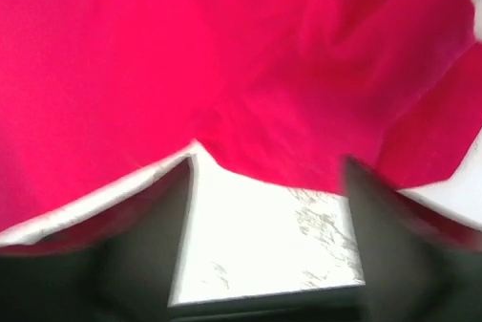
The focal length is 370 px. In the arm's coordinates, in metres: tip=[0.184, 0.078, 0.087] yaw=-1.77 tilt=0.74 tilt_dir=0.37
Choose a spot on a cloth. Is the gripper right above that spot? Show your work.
Cloth: pixel (283, 25)
Spot straight below the gripper: (325, 117)
Error right in the picture: about -0.028 m
Error up in the picture: about 0.052 m
Picture right, in the arm's axes = (cos(yaw), sin(yaw)) = (cos(-1.77), sin(-1.77)) = (-0.198, -0.980)
Picture up, in the arm's axes = (-sin(yaw), cos(yaw)) = (0.980, -0.198)
Move = error right * picture right + error up * picture up = -0.028 * (-0.198, -0.980) + 0.052 * (0.980, -0.198) = (0.057, 0.017) m
Goal = tip + move = (0.184, 0.078) + (0.057, 0.017) = (0.241, 0.095) m
Length of the move = sqrt(0.057^2 + 0.017^2) = 0.059 m
Lined up (within 0.02 m)? 0.059 >= 0.02, so no
